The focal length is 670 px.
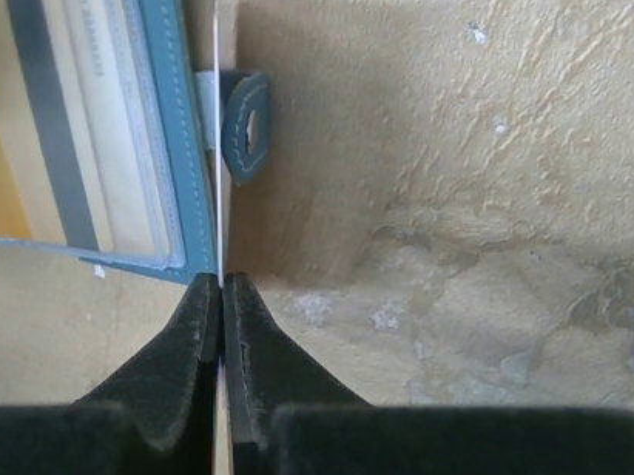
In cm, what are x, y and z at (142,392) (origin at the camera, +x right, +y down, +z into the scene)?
(-2.1, 1.9, 8.0)

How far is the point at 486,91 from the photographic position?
0.14 m

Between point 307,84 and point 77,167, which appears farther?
point 77,167

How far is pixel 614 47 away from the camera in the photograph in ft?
0.43

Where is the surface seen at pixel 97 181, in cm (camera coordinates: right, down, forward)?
(-6.5, -1.7, 19.0)

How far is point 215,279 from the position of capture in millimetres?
138

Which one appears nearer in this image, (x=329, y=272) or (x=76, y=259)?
(x=329, y=272)

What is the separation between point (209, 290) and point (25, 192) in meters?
0.11

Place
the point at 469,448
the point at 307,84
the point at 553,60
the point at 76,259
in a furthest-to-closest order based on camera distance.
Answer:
the point at 76,259
the point at 307,84
the point at 553,60
the point at 469,448

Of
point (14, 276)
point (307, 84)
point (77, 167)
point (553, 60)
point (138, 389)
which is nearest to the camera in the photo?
point (138, 389)

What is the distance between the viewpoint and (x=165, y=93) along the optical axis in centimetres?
17.1

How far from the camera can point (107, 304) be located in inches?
8.90

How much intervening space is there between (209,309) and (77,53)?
100 millimetres

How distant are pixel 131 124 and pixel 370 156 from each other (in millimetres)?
66

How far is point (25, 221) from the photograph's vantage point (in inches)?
8.32

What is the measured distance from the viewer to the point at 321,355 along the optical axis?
0.620 feet

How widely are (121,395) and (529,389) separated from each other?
0.367ft

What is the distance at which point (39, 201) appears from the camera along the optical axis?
0.671ft

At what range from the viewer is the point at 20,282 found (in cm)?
24.7

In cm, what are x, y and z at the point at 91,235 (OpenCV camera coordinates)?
(-6.9, -0.1, 19.9)

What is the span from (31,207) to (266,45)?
0.320 feet

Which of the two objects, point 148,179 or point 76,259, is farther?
point 76,259
